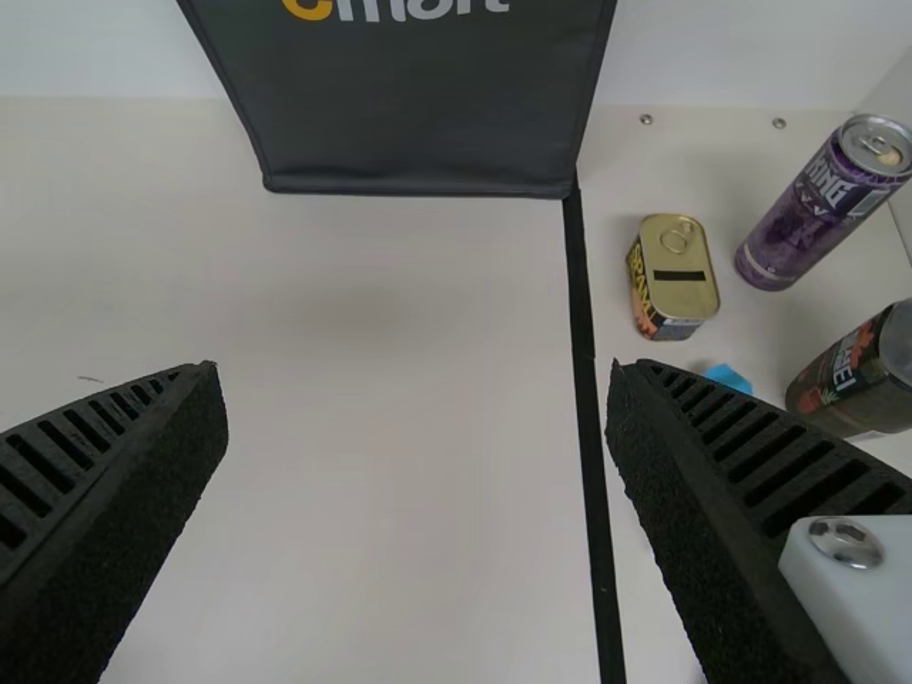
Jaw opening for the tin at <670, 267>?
approximately 6.5 cm
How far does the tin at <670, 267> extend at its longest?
approximately 11.0 cm
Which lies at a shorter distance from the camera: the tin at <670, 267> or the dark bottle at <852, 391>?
the dark bottle
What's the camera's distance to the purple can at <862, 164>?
approximately 37.2 cm
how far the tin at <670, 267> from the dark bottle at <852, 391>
approximately 15.7 cm
